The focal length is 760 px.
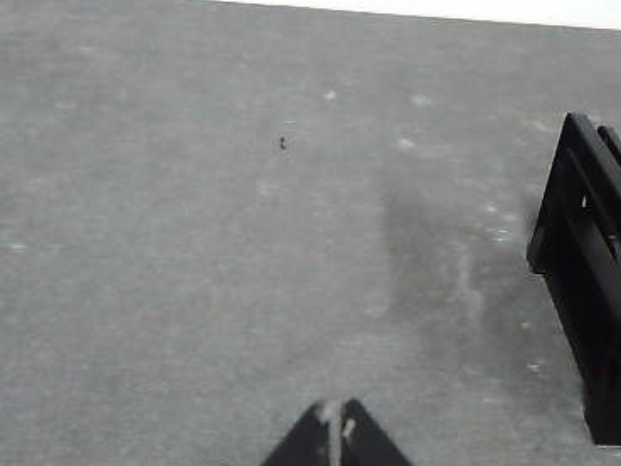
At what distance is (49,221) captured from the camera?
14.90 inches

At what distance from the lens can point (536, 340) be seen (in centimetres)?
32.0

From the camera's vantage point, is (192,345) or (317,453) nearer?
(317,453)

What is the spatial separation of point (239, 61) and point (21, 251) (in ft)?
0.880

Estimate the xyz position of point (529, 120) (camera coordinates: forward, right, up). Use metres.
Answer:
(0.511, 0.147, 0.076)

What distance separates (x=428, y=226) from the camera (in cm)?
39.2

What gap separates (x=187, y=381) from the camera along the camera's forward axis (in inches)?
11.41

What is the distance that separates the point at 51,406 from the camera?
0.276 metres

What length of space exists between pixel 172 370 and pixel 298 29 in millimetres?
417

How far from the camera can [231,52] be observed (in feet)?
1.929

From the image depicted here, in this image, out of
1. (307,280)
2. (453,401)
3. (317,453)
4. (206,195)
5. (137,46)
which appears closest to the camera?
(317,453)

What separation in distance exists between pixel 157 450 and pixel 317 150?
0.238m

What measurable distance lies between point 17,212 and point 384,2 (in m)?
0.414

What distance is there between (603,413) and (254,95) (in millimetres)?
330

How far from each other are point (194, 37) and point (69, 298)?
1.098 ft

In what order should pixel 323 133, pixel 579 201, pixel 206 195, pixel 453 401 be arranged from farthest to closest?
pixel 323 133
pixel 206 195
pixel 579 201
pixel 453 401

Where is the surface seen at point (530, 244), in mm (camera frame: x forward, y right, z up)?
(367, 107, -6)

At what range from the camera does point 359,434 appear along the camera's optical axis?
0.108 meters

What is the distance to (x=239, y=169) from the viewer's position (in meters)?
0.432

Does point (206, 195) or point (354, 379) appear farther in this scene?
point (206, 195)

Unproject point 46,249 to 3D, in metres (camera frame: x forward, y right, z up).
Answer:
(0.357, -0.122, -0.008)

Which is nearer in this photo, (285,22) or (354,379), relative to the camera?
(354,379)

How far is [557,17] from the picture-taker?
68.0cm
